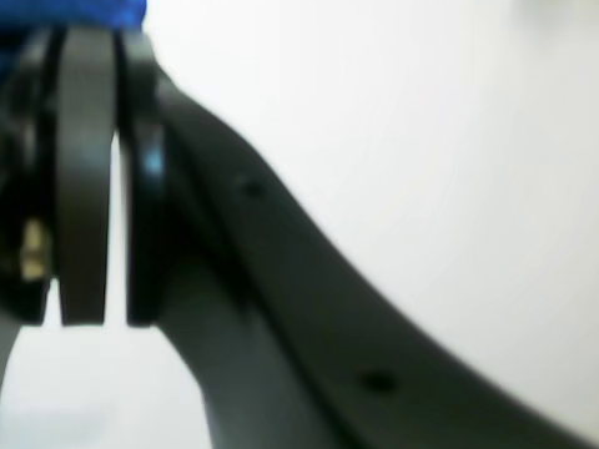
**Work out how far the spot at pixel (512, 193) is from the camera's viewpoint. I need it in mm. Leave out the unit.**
395

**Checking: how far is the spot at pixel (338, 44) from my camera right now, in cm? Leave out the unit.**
32.0

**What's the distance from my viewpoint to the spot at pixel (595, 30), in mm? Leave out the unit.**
407

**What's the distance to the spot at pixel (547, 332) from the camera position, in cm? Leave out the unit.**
42.4

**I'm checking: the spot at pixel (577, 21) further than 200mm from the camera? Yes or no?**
yes

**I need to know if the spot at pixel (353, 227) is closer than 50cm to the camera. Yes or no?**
yes

